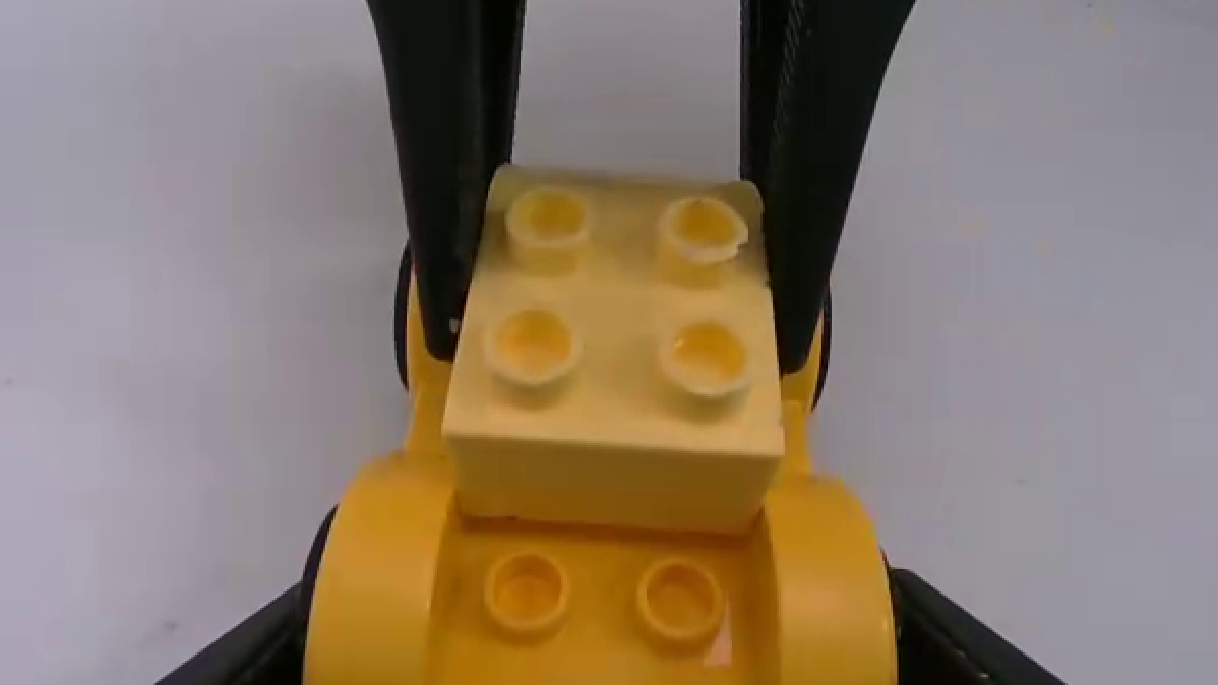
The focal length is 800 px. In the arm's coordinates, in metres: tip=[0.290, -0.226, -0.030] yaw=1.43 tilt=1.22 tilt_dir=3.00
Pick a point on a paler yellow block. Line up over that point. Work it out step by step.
Paler yellow block: at (619, 370)
Spot straight below the gripper: (607, 620)
Error right in the image ≈ 0.001 m
Error up in the image ≈ 0.012 m
Image right, in the arm's axes = (cos(yaw), sin(yaw)) = (cos(1.43), sin(1.43)) = (0.140, 0.990)
Image up, in the arm's axes = (-sin(yaw), cos(yaw)) = (-0.990, 0.140)
Move = error right × image right + error up × image up = 0.001 × (0.140, 0.990) + 0.012 × (-0.990, 0.140) = (-0.012, 0.003) m
Target = tip + move = (0.290, -0.226) + (-0.012, 0.003) = (0.278, -0.223) m
Distance to move = √((-0.012)² + 0.003²) = 0.012 m
Already lined up (within 0.02 m)? 0.012 < 0.02, so yes
